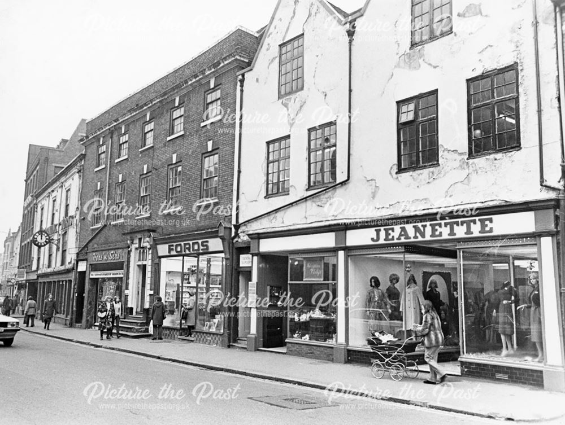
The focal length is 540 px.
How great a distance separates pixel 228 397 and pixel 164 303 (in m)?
12.8

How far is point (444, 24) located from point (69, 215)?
86.7 feet

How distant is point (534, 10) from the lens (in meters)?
11.4

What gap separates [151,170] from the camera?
23.8 meters

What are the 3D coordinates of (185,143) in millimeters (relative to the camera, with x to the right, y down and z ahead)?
(-3895, -2777, 21672)

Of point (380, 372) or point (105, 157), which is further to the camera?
point (105, 157)

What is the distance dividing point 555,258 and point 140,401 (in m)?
8.04

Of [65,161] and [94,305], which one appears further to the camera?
[65,161]

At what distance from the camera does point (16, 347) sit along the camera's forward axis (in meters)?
17.5

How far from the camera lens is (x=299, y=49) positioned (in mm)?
17219

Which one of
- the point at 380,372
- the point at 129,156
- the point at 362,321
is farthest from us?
the point at 129,156

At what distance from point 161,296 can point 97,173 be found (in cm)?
1004

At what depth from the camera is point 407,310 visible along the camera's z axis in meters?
13.8

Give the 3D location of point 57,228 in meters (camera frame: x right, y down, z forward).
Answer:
(-14.84, 1.08, 35.84)

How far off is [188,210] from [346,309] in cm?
876

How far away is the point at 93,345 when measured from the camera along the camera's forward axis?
1970 cm

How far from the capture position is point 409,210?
13258 mm

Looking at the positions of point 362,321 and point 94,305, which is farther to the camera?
point 94,305

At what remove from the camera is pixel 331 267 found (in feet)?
49.3

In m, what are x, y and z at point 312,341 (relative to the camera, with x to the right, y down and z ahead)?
(0.84, 3.64, 15.34)

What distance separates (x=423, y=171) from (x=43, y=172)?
4176 centimetres

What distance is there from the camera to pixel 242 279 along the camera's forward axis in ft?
60.8

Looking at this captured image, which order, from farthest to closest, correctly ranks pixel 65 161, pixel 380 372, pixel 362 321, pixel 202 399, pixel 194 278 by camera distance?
pixel 65 161
pixel 194 278
pixel 362 321
pixel 380 372
pixel 202 399
